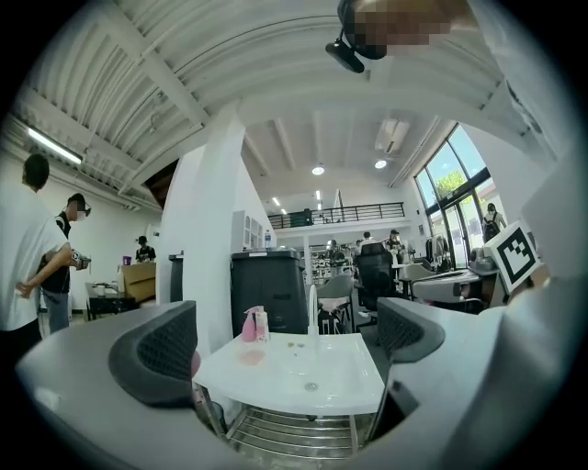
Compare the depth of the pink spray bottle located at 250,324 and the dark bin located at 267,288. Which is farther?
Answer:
the dark bin
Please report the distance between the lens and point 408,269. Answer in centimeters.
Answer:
~158.3 cm
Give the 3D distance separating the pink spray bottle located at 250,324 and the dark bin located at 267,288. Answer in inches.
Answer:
~10.8 in
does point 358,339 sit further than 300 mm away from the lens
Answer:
yes
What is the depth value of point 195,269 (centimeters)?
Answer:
~72.2 cm
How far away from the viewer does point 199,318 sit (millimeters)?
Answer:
~641 mm
